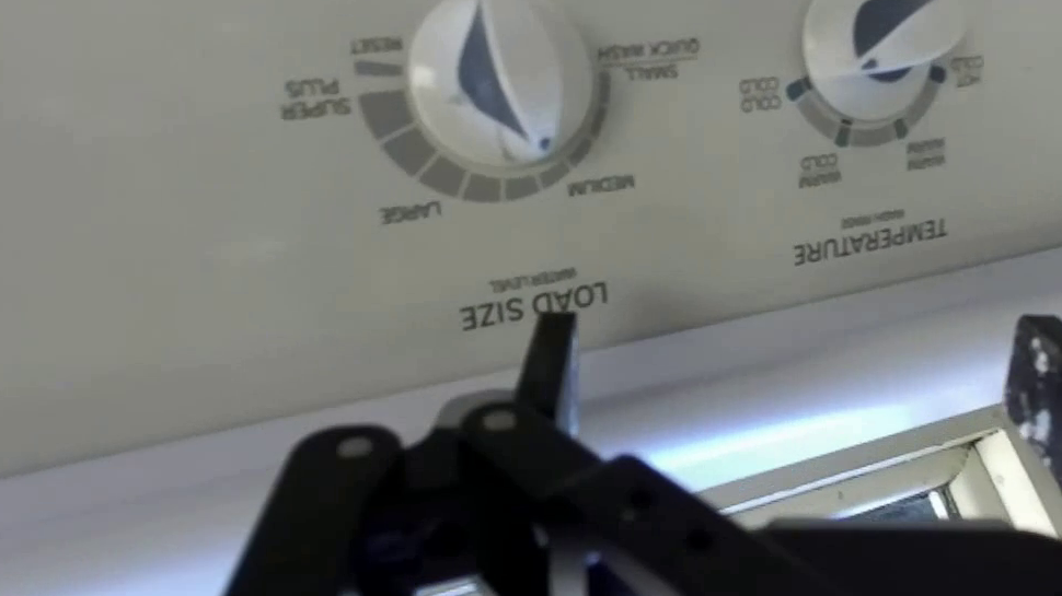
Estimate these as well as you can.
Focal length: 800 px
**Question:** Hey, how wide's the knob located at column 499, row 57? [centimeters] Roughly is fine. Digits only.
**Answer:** 4

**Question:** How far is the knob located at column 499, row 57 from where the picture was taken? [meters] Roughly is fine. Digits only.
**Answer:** 0.17

